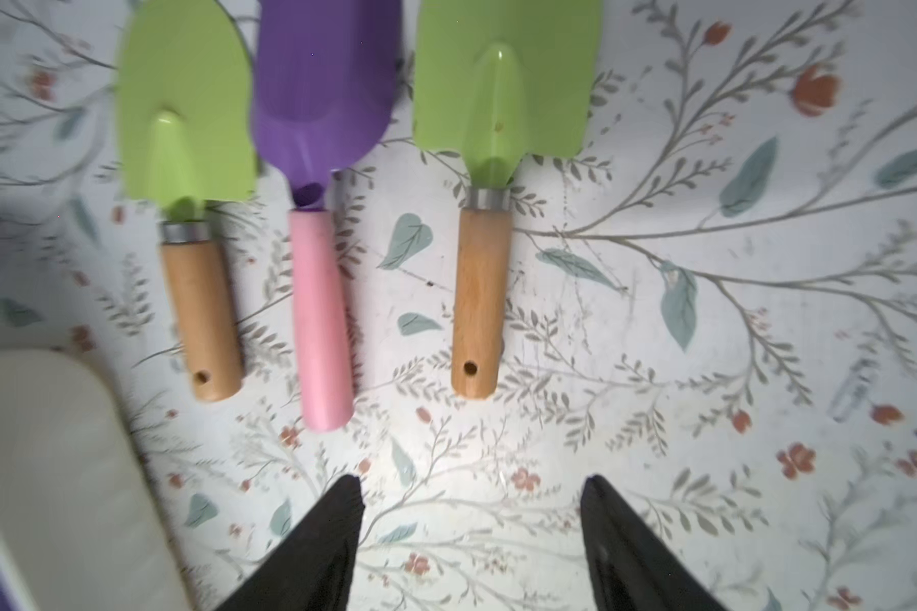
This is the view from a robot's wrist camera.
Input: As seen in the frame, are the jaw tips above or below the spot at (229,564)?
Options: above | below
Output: above
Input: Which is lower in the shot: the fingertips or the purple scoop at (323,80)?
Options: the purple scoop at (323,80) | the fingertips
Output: the fingertips
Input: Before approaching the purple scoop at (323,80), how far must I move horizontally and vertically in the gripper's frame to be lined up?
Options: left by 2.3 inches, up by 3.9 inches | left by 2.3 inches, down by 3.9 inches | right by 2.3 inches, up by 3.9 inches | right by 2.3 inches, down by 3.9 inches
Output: left by 2.3 inches, up by 3.9 inches
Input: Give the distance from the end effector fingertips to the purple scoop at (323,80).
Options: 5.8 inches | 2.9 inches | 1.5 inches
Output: 5.8 inches
